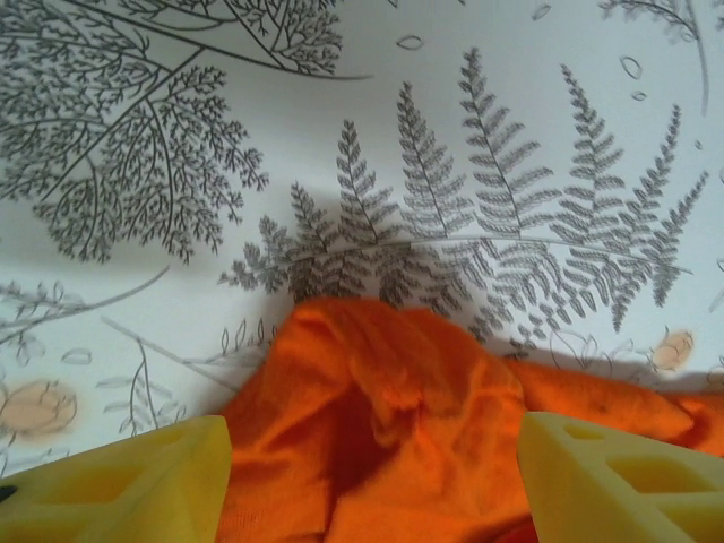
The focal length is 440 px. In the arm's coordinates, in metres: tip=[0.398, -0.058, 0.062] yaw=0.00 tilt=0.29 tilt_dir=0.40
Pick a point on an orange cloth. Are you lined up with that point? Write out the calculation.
Orange cloth: at (373, 429)
Where the gripper would land: (365, 411)
Gap right in the image: about 0.002 m
Gap up in the image: about -0.006 m
Image right, in the arm's axes = (cos(yaw), sin(yaw)) = (cos(0.00), sin(0.00)) = (1.000, 0.000)
Image up, in the arm's axes = (-sin(yaw), cos(yaw)) = (0.000, 1.000)
Move = gap right * image right + gap up * image up = 0.002 * (1.000, 0.000) + (-0.006) * (0.000, 1.000) = (0.002, -0.006) m
Goal = tip + move = (0.398, -0.058) + (0.002, -0.006) = (0.400, -0.064) m
Length of the move = sqrt(0.002^2 + (-0.006)^2) = 0.006 m
Lined up (within 0.02 m)? 0.006 < 0.02, so yes
